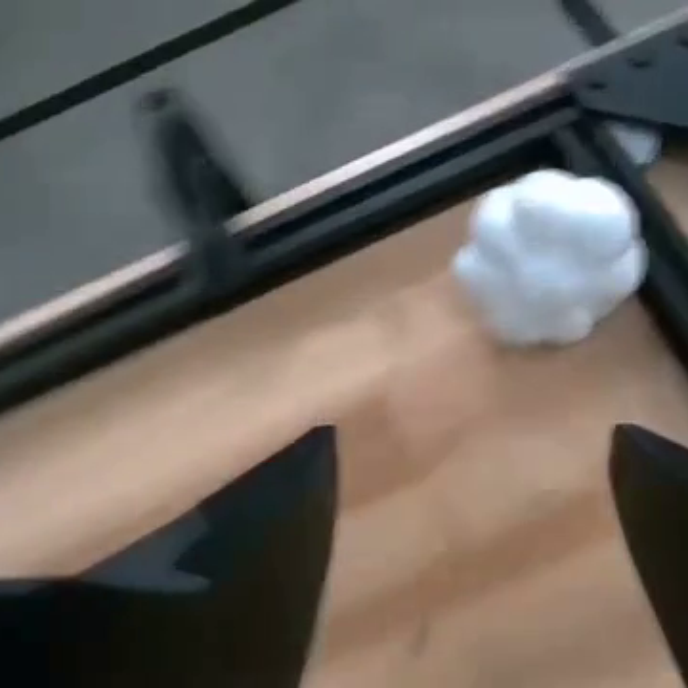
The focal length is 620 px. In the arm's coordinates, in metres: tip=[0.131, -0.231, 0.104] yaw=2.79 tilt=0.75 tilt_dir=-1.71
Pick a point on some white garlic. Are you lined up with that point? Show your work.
White garlic: at (549, 258)
Spot straight below the gripper: (523, 517)
Offset right in the image ≈ 0.015 m
Offset up in the image ≈ 0.074 m
Image right, in the arm's axes = (cos(yaw), sin(yaw)) = (cos(2.79), sin(2.79)) = (-0.939, 0.344)
Image up, in the arm's axes = (-sin(yaw), cos(yaw)) = (-0.344, -0.939)
Move = offset right × image right + offset up × image up = 0.015 × (-0.939, 0.344) + 0.074 × (-0.344, -0.939) = (-0.040, -0.064) m
Goal = tip + move = (0.131, -0.231) + (-0.040, -0.064) = (0.091, -0.295) m
Distance to move = √((-0.040)² + (-0.064)²) = 0.075 m
Lined up (within 0.02 m)? 0.075 ≥ 0.02, so no
